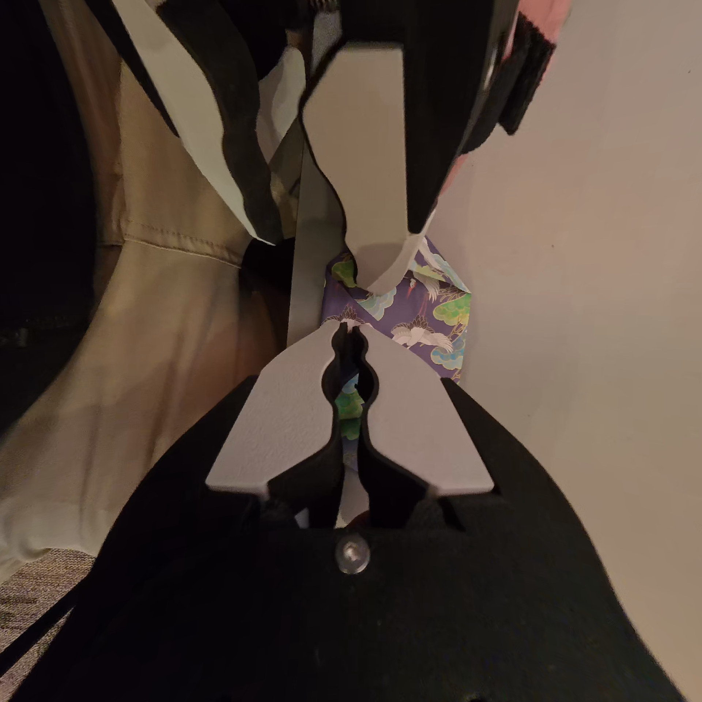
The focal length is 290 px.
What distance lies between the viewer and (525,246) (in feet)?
0.484

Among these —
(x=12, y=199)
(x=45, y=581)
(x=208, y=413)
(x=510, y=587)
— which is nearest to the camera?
(x=510, y=587)

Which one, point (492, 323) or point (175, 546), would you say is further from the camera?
point (492, 323)

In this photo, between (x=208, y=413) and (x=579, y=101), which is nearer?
(x=208, y=413)

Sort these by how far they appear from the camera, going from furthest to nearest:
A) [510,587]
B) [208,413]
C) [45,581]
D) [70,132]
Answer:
1. [45,581]
2. [70,132]
3. [208,413]
4. [510,587]

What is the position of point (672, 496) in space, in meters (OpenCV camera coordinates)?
(0.176, 0.080, 0.161)

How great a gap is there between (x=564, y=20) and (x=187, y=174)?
0.638 ft

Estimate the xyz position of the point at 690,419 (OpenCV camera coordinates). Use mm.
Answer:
(182, 37, 158)

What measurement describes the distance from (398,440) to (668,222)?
0.616 feet

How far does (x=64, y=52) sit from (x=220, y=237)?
0.321 ft

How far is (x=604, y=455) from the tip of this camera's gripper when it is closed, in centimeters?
15.2

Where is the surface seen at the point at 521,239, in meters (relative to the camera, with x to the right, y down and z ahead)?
(0.085, -0.056, 0.147)

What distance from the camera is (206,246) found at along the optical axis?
16.0 cm

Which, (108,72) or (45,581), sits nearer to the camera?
(108,72)

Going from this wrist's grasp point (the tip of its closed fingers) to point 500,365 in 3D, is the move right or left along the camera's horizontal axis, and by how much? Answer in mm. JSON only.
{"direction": "right", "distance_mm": 77}

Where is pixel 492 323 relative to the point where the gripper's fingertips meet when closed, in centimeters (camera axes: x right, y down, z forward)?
(7.2, -0.4, 0.7)

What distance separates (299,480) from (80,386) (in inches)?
6.01

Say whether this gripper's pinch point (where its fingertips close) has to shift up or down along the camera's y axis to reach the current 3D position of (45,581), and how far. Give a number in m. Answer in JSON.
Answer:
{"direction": "down", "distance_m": 0.694}

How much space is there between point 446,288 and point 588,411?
10.1 centimetres

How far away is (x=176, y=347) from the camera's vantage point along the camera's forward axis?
0.162 m

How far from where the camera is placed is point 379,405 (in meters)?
0.083

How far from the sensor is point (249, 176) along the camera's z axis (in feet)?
0.363

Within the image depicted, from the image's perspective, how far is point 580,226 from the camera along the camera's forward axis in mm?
147

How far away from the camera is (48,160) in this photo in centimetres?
12.4

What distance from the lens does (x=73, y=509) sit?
0.167 meters

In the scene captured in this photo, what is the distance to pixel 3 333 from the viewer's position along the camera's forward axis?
108 millimetres

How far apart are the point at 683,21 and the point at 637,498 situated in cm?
23.9
